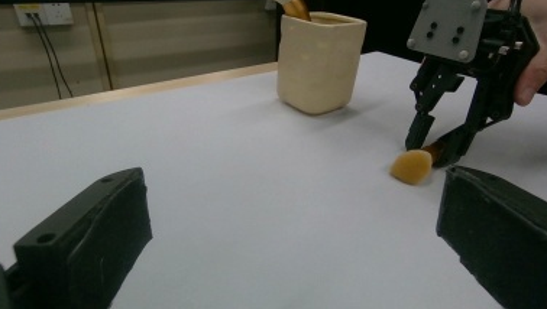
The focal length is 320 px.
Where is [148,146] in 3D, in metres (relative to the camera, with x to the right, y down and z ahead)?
(-0.125, -0.008, 0.310)

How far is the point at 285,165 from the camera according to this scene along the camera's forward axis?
298 millimetres

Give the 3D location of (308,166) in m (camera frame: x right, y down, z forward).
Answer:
(0.033, 0.012, 0.299)

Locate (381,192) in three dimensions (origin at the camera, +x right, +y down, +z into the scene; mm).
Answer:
(92, 33, 272)

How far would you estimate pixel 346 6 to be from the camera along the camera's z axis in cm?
120.8

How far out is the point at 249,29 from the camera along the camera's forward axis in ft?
5.742

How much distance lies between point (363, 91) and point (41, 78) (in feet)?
4.216

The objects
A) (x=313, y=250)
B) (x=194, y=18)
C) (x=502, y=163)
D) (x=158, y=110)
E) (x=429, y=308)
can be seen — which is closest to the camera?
(x=429, y=308)

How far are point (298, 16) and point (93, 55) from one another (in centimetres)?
123.9

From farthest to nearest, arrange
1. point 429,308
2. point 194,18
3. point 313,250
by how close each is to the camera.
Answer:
point 194,18
point 313,250
point 429,308

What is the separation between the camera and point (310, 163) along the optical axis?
0.994ft

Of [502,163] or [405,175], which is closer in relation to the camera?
[405,175]

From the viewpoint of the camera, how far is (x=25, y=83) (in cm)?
116.8

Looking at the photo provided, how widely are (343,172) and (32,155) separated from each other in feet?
0.951

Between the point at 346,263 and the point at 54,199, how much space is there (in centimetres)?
22.1

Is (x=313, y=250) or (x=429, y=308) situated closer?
(x=429, y=308)

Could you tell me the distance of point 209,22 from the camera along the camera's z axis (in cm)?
157.0

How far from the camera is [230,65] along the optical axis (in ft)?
5.822

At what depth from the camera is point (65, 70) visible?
1247 mm

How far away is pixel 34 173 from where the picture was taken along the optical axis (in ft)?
0.851

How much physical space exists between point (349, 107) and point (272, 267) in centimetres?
29.0

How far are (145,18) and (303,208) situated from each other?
1420 mm

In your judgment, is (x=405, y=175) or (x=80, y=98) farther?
(x=80, y=98)
